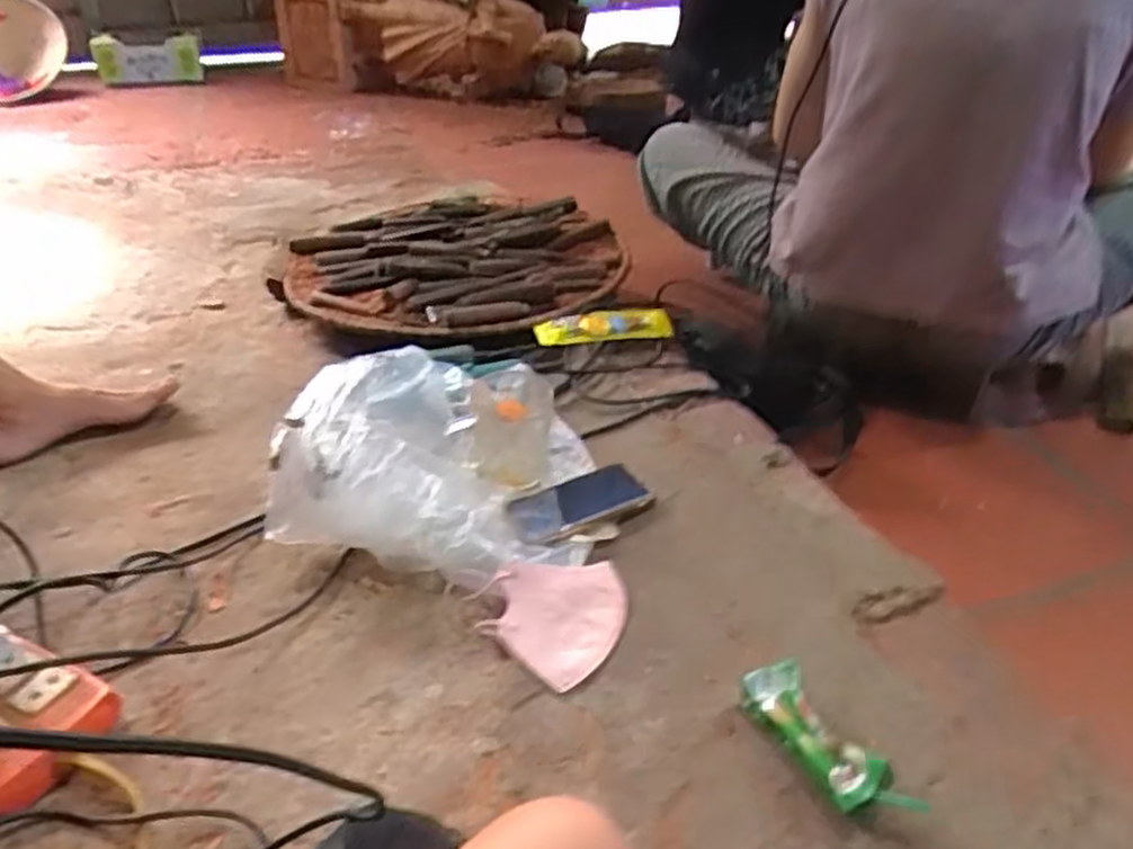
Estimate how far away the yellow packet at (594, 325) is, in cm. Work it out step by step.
Edges: (532, 331), (672, 321)
Actual span ≈ 18.3 cm
Span in pixels = sqrt((672 - 532)^2 + (331 - 321)^2) = 140 px
Focal length ≈ 830 px
Depth = focal length * actual span / span in pixels = 830 * 18.3 / 140 = 108.5 cm
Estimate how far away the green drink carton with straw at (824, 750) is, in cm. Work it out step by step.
Edges: (772, 662), (912, 811)
Actual span ≈ 14.7 cm
Span in pixels = sqrt((912 - 772)^2 + (811 - 662)^2) = 204 px
Depth = focal length * actual span / span in pixels = 830 * 14.7 / 204 = 59.8 cm
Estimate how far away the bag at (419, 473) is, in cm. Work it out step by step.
Edges: (269, 471), (592, 547)
Actual span ≈ 33.8 cm
Span in pixels = sqrt((592 - 269)^2 + (547 - 471)^2) = 332 px
Depth = focal length * actual span / span in pixels = 830 * 33.8 / 332 = 84.5 cm
